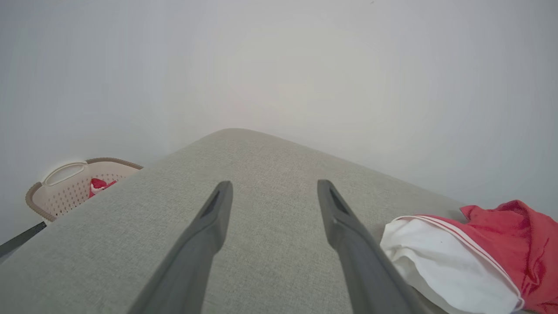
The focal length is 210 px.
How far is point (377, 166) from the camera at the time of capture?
64.9 centimetres

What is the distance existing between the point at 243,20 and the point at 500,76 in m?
0.657

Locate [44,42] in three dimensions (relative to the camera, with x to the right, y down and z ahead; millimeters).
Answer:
(-474, -220, 403)

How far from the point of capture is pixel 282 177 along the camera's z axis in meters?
0.334

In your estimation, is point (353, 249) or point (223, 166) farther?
point (223, 166)

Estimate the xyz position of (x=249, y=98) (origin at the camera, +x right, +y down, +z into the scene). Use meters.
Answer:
(-0.088, -0.165, 0.671)

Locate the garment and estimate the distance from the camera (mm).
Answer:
[459, 256], 218 mm

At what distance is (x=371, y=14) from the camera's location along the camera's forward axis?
0.495 metres

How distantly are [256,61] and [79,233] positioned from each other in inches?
21.82

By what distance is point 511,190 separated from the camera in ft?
1.878

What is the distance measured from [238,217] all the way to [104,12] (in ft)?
1.962

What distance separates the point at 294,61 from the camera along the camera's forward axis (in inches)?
23.19

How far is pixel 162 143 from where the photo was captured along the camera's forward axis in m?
0.847

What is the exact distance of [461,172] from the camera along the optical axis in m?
0.591

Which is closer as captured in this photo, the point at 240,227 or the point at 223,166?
the point at 240,227

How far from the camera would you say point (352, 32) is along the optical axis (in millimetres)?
522

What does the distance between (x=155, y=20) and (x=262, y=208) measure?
668 millimetres
